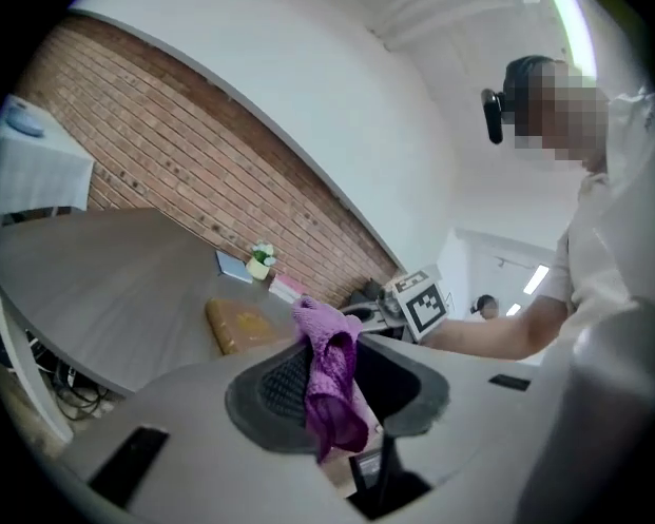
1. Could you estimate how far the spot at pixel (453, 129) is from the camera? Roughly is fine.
120 centimeters
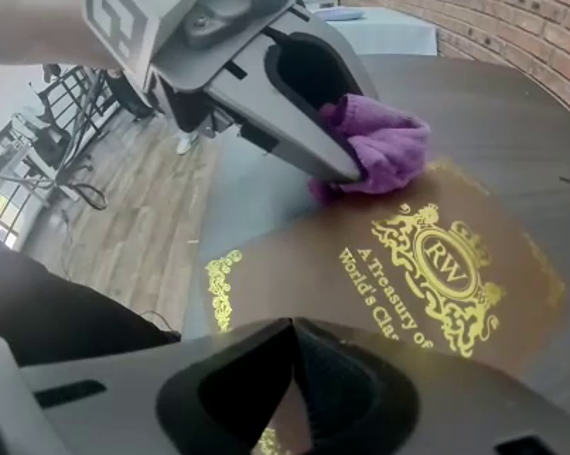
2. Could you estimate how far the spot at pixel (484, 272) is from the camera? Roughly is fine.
10 centimeters
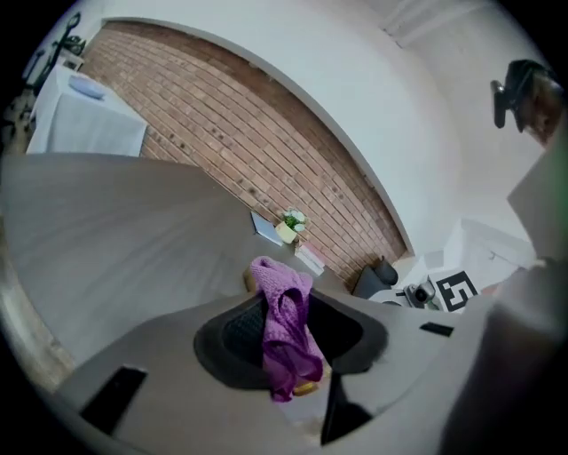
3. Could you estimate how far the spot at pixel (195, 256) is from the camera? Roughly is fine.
20 centimeters
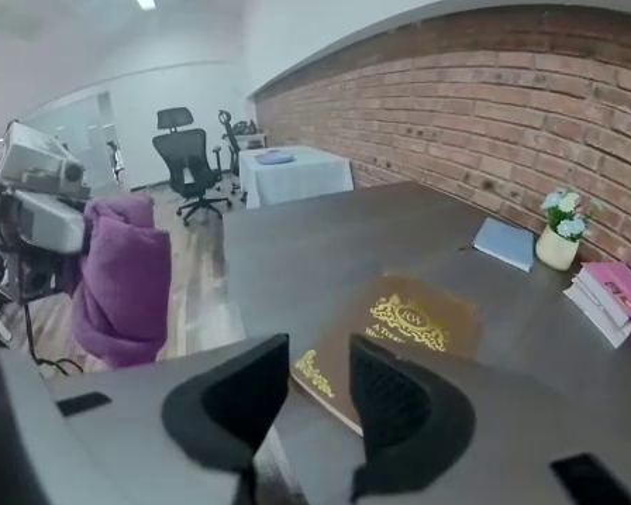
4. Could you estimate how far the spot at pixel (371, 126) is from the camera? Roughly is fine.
99 centimeters
